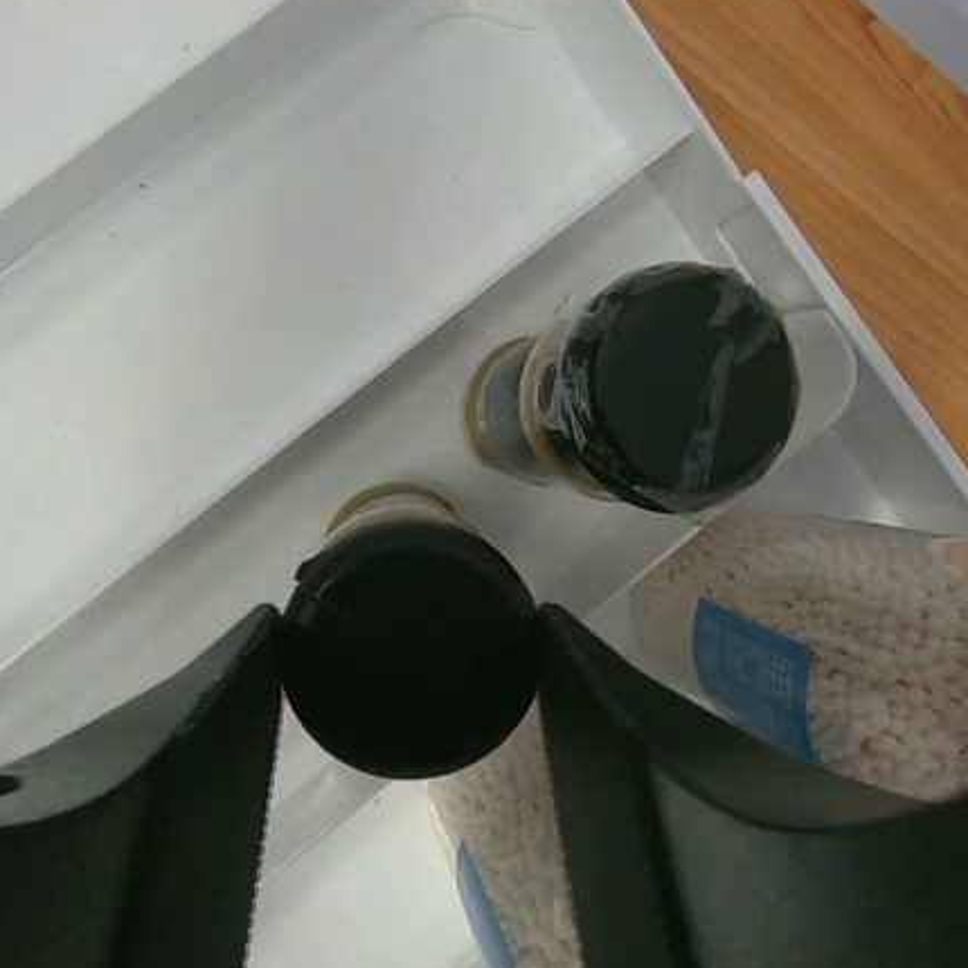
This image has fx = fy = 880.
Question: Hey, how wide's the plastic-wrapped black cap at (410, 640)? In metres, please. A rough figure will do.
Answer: Roughly 0.04 m.

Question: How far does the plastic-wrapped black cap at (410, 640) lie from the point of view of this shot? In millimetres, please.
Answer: It's about 132 mm away.

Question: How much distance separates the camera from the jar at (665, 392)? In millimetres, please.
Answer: It's 140 mm away.

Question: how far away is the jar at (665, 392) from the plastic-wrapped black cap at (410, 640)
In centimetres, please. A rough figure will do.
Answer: They're about 6 cm apart.

